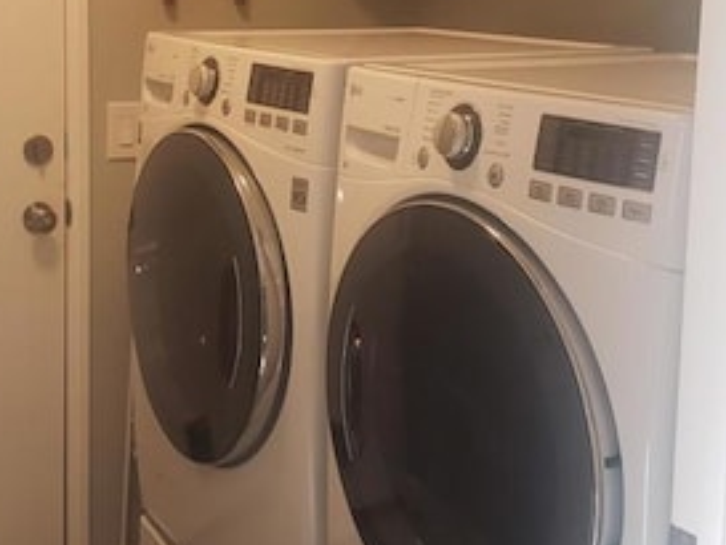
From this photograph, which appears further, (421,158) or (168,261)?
(168,261)

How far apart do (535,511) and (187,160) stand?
92 centimetres

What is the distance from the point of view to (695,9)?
88.7 inches

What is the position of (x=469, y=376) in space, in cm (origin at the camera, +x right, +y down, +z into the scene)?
(13, 12, 161)

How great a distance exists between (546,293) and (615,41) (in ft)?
3.57

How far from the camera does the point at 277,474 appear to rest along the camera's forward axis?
6.62 feet

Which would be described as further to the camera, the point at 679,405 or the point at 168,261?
the point at 168,261

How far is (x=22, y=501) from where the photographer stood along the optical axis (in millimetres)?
2827

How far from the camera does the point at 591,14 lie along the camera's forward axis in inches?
97.2

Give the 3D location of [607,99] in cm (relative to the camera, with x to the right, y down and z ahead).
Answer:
(27, -19, 145)

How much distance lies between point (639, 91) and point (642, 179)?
0.23 m

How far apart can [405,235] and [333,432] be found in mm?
349

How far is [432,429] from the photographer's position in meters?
1.69

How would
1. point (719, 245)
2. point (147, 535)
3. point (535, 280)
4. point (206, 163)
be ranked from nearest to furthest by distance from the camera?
point (719, 245) → point (535, 280) → point (206, 163) → point (147, 535)

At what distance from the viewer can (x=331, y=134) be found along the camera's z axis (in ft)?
6.07

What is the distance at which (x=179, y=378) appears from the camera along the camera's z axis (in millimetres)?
2269

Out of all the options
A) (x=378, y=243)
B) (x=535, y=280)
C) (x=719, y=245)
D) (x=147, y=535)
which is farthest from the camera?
(x=147, y=535)

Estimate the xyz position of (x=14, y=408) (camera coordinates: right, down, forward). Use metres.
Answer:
(-0.73, 0.28, 2.77)

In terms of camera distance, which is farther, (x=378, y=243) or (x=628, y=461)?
(x=378, y=243)

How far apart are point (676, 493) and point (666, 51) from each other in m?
1.11

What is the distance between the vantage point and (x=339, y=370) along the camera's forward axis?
1.85 metres

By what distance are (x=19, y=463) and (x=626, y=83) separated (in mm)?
1693

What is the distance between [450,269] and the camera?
161 cm
